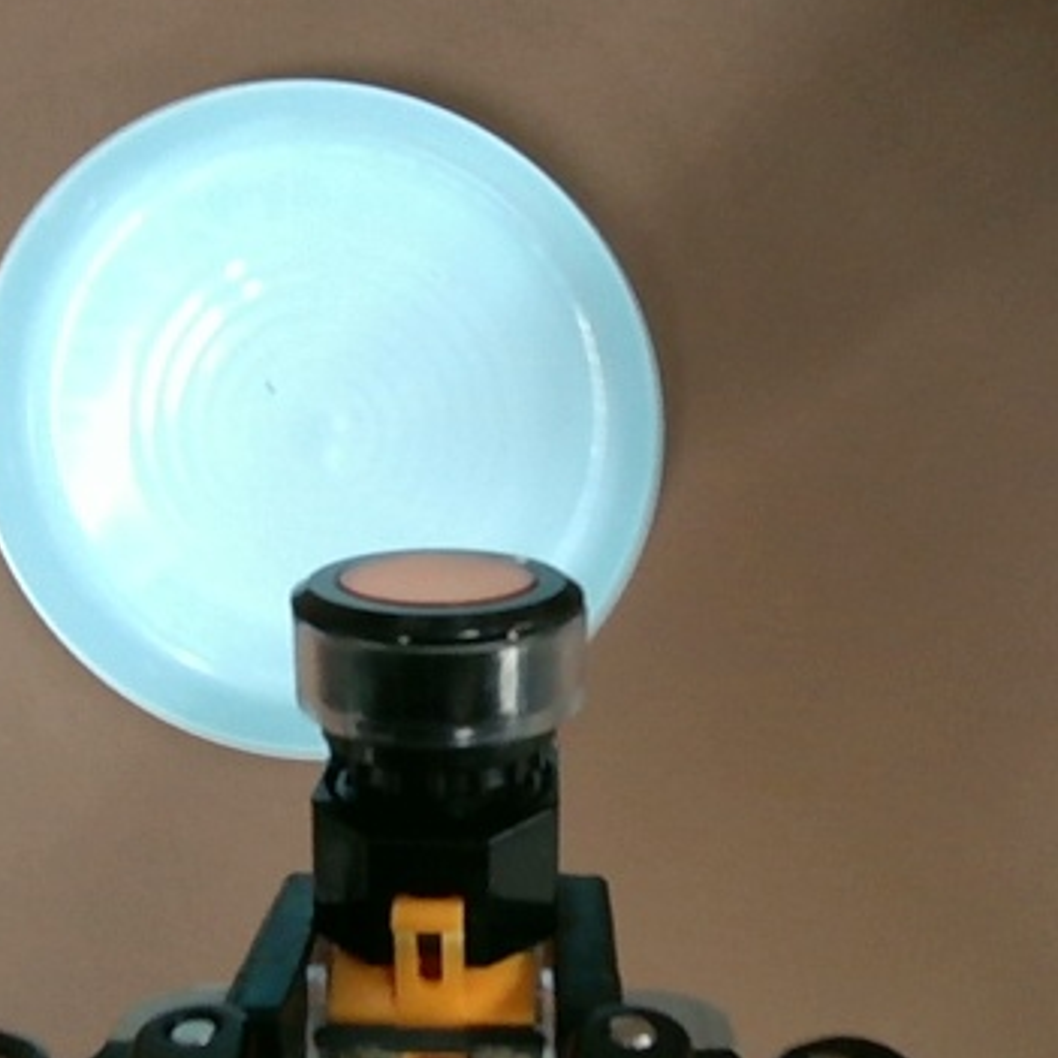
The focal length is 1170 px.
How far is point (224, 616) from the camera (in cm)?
34.1
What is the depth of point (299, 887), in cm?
15.6
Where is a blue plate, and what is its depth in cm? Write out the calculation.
Location: (305, 327)
Edge pixels: (0, 545), (610, 256)
Span in pixels = √((610 - 0)² + (545 - 256)²) = 675 px
True span ≈ 18.4 cm
Distance = focal length × true span / span in pixels = 1170 × 18.4 / 675 = 31.9 cm
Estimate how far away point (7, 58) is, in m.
0.301
